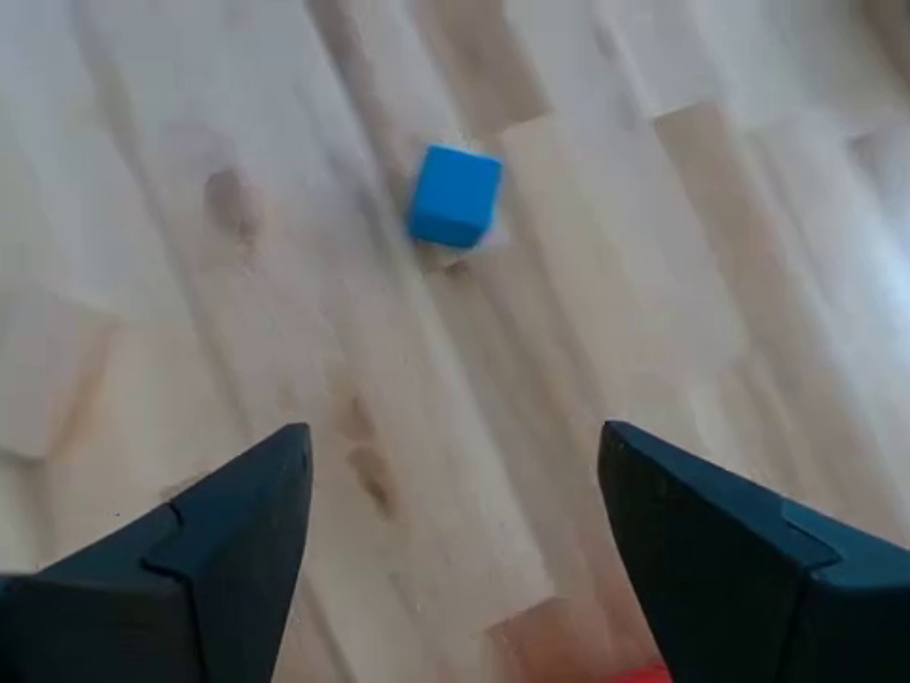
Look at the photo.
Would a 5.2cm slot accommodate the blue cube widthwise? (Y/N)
Y.

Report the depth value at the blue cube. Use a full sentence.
The estimated depth of the blue cube from the camera is 24.3cm.

